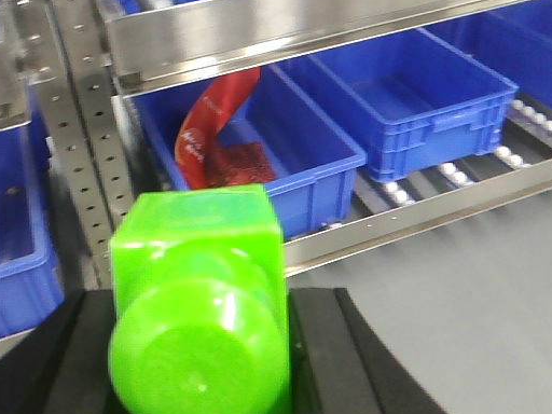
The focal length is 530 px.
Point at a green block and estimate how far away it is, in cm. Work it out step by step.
Location: (195, 261)
Opposite edges: (115, 324), (288, 318)
Size in pixels = sqrt((288 - 115)^2 + (324 - 318)^2) = 173 px
Real size: about 3.1 cm
Depth = focal length * real size / size in pixels = 530 * 3.1 / 173 = 9.5 cm
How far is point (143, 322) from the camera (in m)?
0.088
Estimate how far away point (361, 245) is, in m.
1.198
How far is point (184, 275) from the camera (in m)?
0.092
